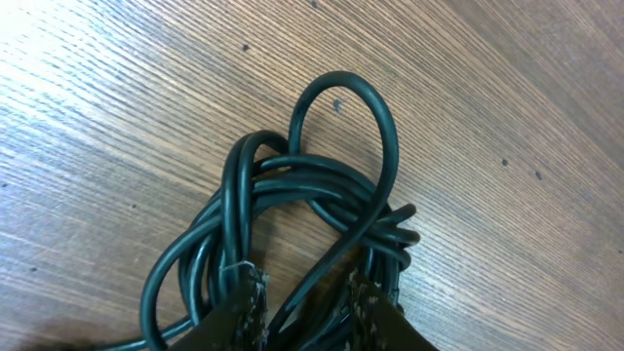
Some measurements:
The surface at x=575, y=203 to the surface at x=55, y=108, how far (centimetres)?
31.3 cm.
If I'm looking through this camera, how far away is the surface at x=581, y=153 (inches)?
8.8 in.
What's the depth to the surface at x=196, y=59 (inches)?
5.5 in.
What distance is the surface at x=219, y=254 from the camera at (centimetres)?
12.6 cm.
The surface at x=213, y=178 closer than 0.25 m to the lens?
Yes.
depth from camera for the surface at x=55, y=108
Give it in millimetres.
125 mm.
